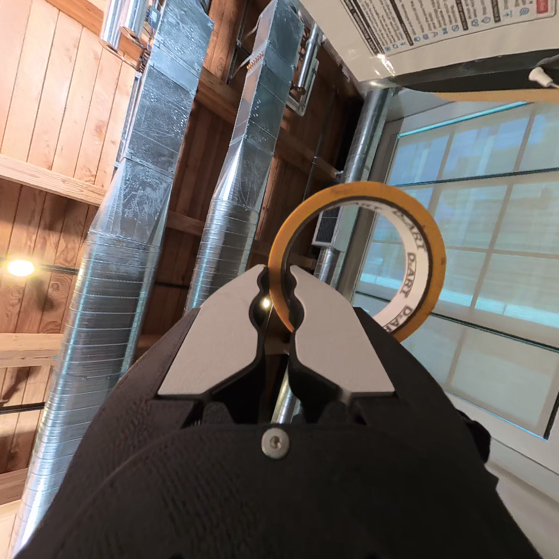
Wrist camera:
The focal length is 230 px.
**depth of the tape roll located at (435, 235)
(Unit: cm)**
12.0 cm.

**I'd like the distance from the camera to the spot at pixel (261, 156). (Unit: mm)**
2020 mm.

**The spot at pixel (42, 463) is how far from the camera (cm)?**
161.7 cm.

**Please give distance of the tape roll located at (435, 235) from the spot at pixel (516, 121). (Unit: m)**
3.588 m.

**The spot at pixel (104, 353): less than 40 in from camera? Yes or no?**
No.

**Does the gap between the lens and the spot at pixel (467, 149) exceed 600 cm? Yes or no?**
No.

